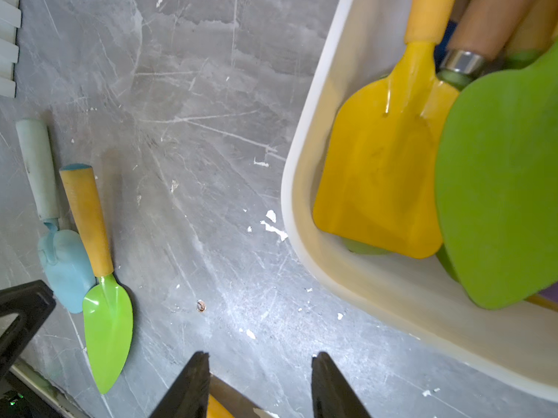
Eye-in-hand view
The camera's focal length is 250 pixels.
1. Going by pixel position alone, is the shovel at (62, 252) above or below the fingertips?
above
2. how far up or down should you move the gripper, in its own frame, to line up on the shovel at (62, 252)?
5.6 cm down
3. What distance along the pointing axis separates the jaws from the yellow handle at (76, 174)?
15.2 cm
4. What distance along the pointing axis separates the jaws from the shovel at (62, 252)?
15.9 cm
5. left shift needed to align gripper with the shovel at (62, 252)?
yep
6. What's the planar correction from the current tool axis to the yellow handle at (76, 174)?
16.0 cm left; 2.5 cm up
